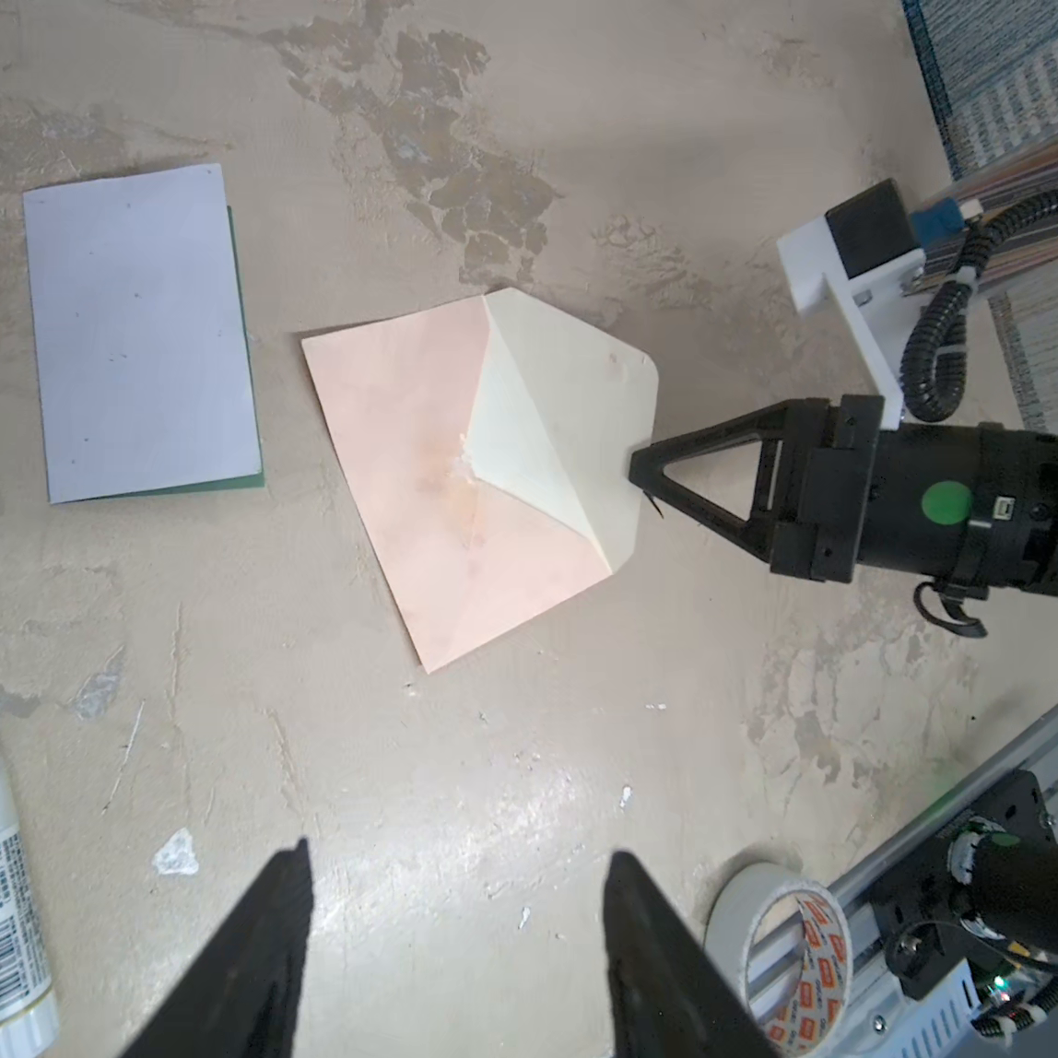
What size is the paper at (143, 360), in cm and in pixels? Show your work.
Actual size: about 12.6 cm
Edge pixels: (126, 176), (156, 490)
Size in the image = sqrt((156 - 126)^2 + (490 - 176)^2) = 315 px
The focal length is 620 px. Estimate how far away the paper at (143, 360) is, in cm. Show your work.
Depth = focal length * actual size / size in the image = 620 * 12.6 / 315 = 24.8 cm
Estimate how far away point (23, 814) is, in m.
0.23
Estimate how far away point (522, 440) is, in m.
0.34
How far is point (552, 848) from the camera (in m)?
0.32
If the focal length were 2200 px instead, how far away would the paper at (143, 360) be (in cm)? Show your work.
Depth = focal length * actual size / size in the image = 2200 * 12.6 / 315 = 88.0 cm
